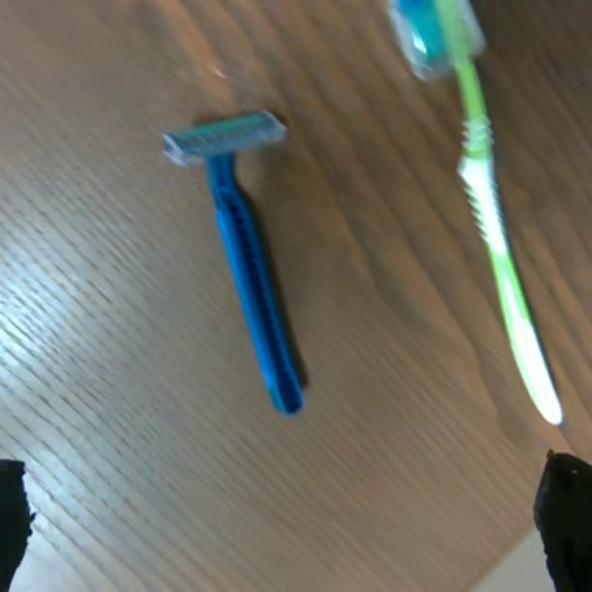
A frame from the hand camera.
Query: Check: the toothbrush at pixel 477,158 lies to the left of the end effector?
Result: no
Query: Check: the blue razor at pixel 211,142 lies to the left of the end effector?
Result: yes
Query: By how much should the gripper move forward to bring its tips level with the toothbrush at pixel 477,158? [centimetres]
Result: 13.4
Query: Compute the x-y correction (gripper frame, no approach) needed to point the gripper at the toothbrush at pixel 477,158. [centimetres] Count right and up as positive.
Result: [7.8, 3.0]
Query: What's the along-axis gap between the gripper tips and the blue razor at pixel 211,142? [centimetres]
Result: 11.3
